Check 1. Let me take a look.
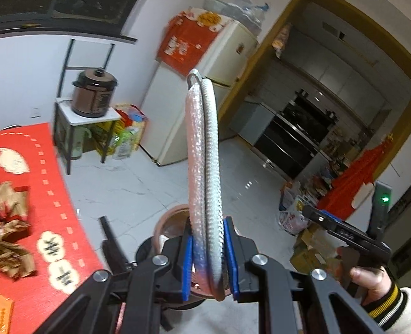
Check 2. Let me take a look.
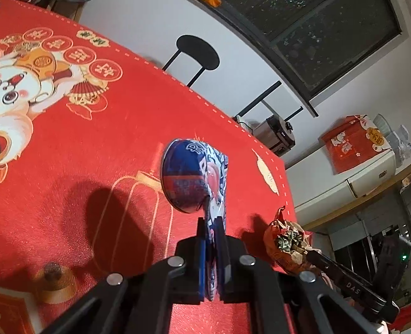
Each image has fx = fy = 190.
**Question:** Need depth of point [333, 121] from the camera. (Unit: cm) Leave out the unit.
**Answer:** 154

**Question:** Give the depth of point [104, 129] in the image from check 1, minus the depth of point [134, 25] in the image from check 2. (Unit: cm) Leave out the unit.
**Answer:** 45

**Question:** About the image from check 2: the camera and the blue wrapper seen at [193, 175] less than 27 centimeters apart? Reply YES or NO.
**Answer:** YES

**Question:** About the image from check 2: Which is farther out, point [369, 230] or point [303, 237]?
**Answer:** point [369, 230]

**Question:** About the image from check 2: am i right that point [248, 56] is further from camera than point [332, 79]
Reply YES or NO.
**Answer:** NO

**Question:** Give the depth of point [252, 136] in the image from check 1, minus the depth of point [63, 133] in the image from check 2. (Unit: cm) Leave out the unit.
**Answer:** 298

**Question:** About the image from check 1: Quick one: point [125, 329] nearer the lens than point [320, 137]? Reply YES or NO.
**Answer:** YES

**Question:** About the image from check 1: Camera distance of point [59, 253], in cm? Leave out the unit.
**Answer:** 23

